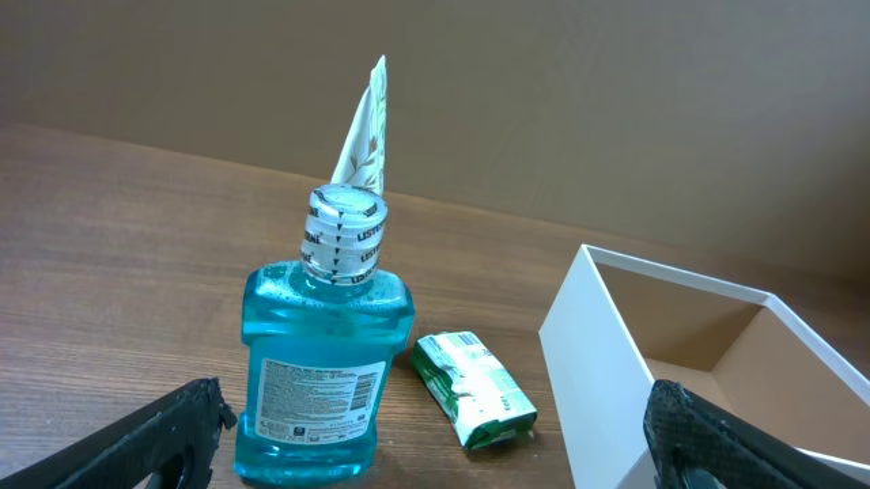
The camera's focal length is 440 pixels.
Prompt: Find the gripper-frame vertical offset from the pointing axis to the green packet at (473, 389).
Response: It's 5.8 inches down in the gripper's frame.

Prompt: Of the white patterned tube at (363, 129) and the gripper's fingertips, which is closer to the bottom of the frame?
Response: The gripper's fingertips are closer to the bottom edge than the white patterned tube at (363, 129).

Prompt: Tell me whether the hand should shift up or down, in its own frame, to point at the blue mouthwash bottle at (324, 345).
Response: Shift down.

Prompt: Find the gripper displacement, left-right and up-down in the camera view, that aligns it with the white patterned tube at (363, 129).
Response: Shift it 1.6 inches left and 0.8 inches up.

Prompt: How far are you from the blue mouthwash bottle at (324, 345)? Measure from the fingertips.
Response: It's 4.1 inches.

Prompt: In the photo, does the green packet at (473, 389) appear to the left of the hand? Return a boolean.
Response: False

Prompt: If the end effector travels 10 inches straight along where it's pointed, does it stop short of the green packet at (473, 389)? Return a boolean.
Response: False

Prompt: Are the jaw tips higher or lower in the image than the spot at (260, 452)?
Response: The jaw tips are higher in the image.

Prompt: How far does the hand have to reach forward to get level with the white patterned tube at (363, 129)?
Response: Approximately 7.4 inches.

